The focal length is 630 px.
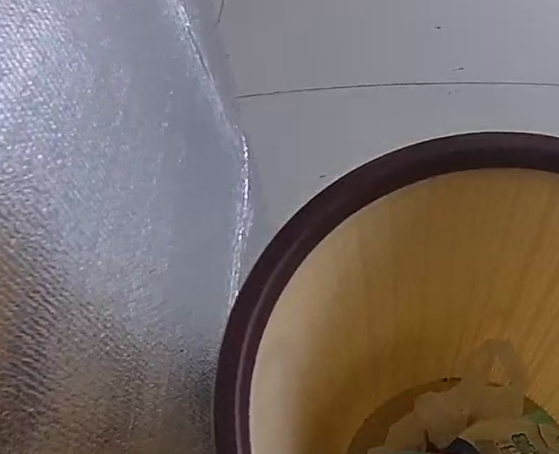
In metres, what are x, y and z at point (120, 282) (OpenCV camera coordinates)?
(-0.073, 0.023, 0.285)

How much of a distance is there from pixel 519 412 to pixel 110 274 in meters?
0.282

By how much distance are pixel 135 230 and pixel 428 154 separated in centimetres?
14.1

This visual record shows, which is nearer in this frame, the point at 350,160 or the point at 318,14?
the point at 350,160

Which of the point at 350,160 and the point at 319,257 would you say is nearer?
the point at 319,257

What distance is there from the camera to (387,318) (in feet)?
1.134

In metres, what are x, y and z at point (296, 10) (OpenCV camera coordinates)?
(0.016, -0.412, 1.151)

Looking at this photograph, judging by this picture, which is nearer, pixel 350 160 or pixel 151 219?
pixel 151 219

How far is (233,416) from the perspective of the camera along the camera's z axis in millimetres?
216

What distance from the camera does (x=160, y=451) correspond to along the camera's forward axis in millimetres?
310

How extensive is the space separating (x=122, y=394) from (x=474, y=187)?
18.7 cm

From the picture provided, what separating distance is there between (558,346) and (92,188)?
28.5 cm

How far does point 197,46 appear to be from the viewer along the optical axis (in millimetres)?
400

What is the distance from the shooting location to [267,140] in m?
0.971

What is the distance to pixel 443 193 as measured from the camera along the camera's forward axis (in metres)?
0.284

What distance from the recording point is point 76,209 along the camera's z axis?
248 mm

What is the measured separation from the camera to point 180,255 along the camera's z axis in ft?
1.172

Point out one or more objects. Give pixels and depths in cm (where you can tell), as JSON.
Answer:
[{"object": "round bin", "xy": [522, 151], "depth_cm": 26.8}, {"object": "crumpled white plastic bag", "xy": [463, 401]}]
